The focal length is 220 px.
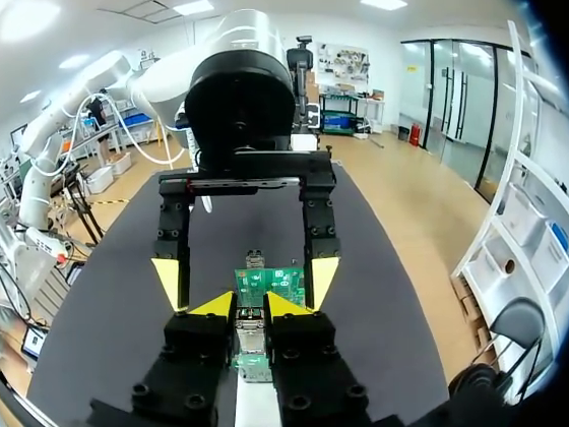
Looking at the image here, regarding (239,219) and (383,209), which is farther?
(383,209)

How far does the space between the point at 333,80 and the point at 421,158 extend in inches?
80.72

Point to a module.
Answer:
[250, 324]

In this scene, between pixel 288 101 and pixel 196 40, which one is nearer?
pixel 288 101

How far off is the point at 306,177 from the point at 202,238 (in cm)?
32.9

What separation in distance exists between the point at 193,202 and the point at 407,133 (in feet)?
14.753

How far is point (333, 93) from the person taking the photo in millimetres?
3446

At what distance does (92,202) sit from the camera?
1.937 metres

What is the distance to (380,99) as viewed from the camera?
351.0 cm

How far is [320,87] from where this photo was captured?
343.2 cm

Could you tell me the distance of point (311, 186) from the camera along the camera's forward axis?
154 mm

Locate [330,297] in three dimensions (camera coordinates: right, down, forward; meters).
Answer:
(0.074, 0.129, 0.311)

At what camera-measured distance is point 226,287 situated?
32.4 centimetres

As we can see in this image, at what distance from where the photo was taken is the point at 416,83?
3073 mm

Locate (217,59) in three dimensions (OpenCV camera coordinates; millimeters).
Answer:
(-35, -89, 96)

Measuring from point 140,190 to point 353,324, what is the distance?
2.266 feet

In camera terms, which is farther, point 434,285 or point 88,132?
point 88,132

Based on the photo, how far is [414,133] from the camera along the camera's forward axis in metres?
3.426
